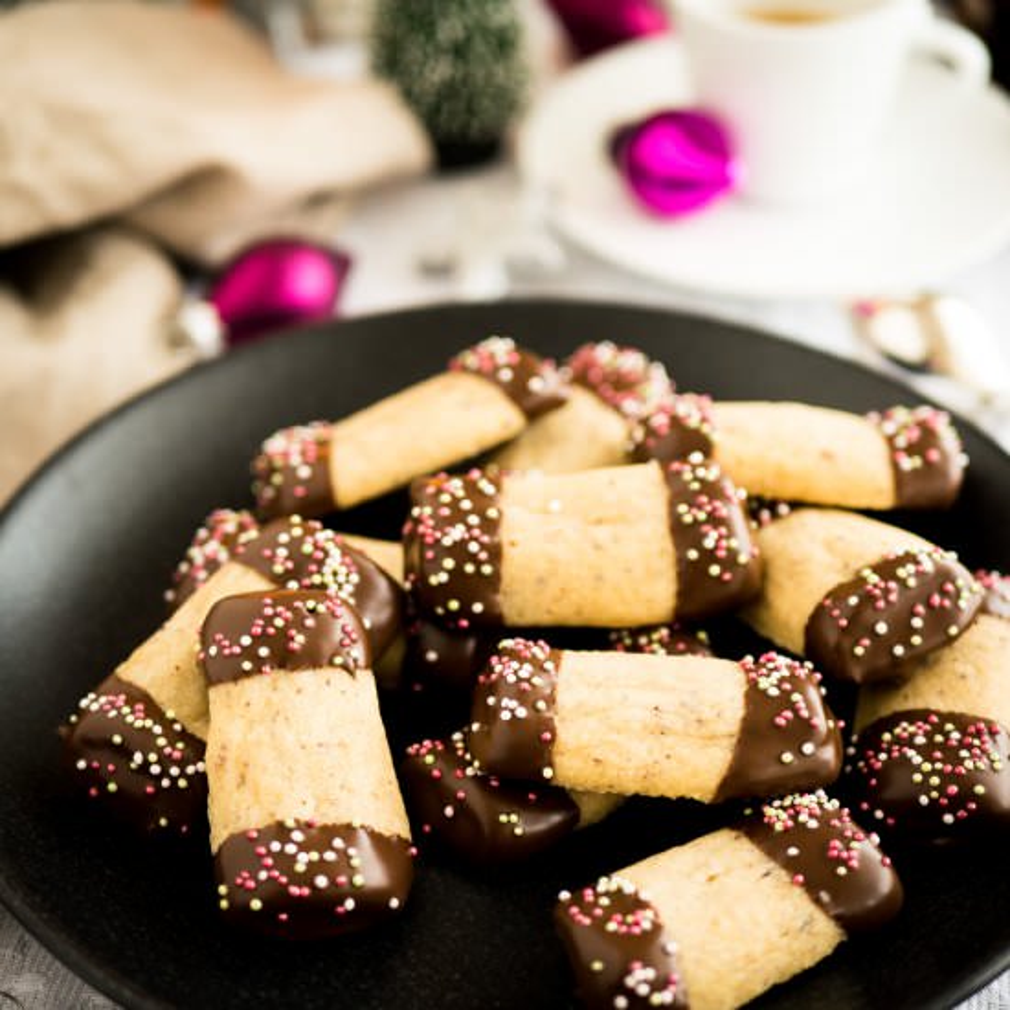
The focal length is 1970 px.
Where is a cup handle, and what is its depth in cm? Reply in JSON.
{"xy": [955, 52], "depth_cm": 45.5}
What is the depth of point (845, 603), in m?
0.32
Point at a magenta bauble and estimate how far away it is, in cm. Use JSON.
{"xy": [278, 287], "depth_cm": 42.1}
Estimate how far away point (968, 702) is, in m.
0.31
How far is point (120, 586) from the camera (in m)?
0.34
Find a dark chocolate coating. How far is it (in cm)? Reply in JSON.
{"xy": [311, 878], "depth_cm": 28.7}
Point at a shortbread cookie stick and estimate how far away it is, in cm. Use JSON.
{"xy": [654, 724], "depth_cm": 29.9}
